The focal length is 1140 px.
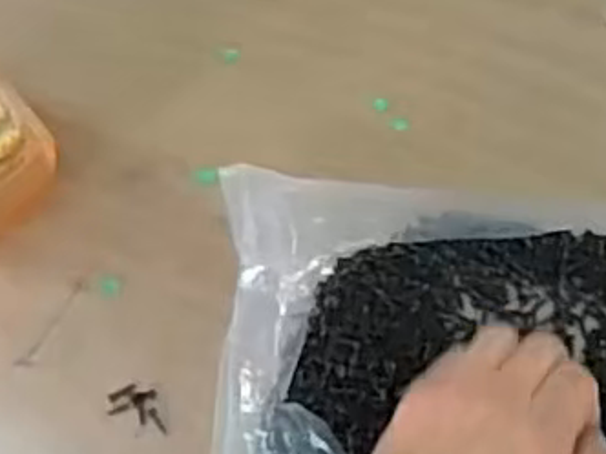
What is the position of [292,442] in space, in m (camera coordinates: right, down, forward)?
(-0.004, 0.097, 0.514)

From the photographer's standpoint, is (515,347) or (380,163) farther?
(380,163)

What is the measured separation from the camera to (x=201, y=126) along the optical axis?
0.637 metres

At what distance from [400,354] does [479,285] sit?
2.26 inches

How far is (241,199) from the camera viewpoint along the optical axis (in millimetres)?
573

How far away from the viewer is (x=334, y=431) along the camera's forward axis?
0.533m

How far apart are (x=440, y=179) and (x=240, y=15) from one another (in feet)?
0.525

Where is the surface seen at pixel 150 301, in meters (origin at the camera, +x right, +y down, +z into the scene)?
(-0.077, 0.038, 0.586)

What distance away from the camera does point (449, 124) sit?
2.052 feet

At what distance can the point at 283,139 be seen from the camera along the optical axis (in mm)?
630

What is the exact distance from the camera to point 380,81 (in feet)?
2.105

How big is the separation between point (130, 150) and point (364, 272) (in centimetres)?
14.9

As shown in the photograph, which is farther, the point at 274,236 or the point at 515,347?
the point at 274,236

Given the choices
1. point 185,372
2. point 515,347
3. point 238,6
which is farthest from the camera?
point 238,6

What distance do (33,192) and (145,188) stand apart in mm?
57

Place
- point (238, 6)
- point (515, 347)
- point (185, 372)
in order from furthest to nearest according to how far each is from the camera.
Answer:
point (238, 6)
point (185, 372)
point (515, 347)

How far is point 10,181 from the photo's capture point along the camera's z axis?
56.7 centimetres

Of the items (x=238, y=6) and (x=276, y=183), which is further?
(x=238, y=6)

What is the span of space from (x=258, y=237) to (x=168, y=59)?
14.8cm

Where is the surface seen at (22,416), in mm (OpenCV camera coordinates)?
(-136, 93, 566)

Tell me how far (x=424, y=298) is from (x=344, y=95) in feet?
0.442

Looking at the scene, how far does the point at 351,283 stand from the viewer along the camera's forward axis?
57.6 cm

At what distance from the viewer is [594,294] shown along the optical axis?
0.569 meters
